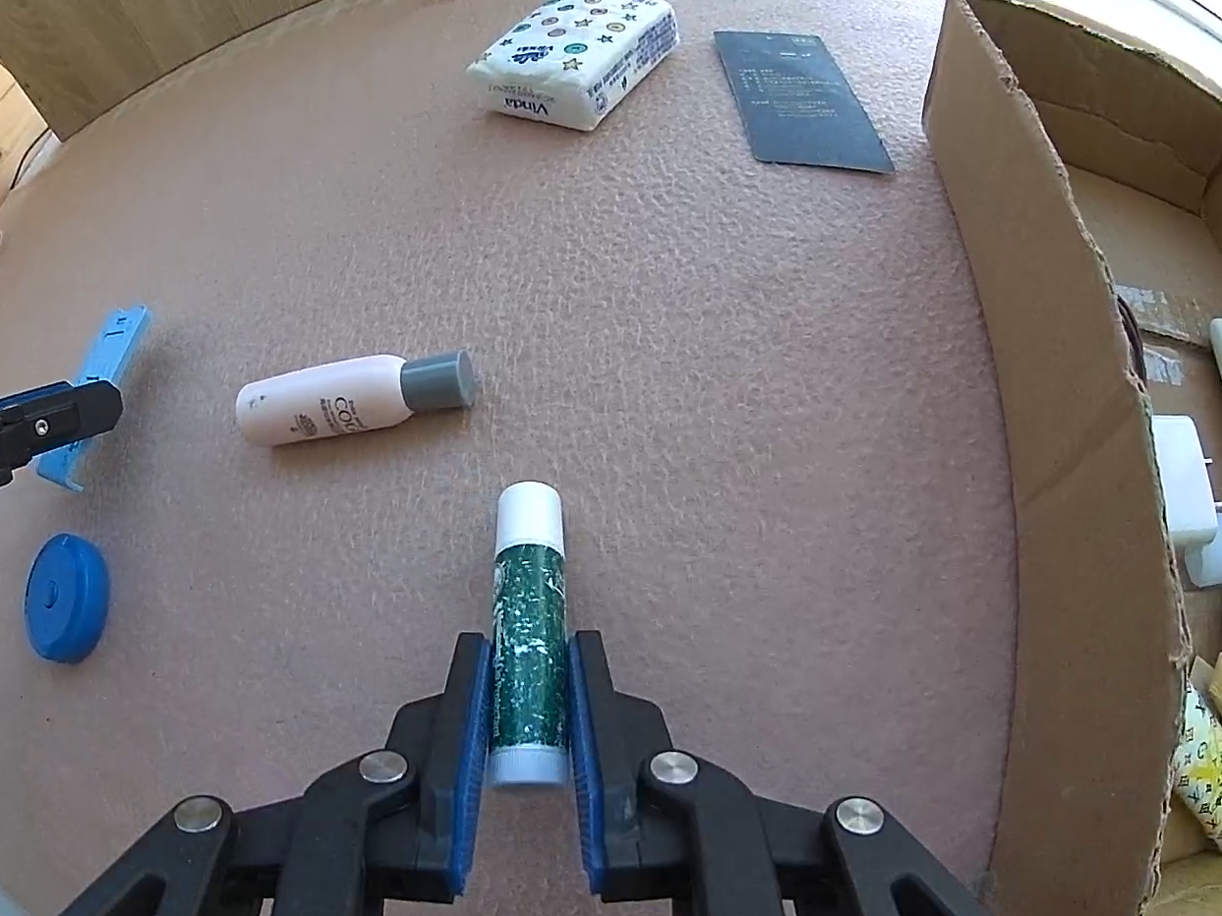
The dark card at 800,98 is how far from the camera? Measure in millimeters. approximately 178 mm
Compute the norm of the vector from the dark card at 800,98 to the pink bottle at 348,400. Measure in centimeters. approximately 20 cm
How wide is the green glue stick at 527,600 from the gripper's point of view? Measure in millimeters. approximately 15 mm
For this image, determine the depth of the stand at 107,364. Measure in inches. approximately 8 in
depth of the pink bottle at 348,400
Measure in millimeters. approximately 160 mm
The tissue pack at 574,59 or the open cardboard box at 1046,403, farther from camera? the tissue pack
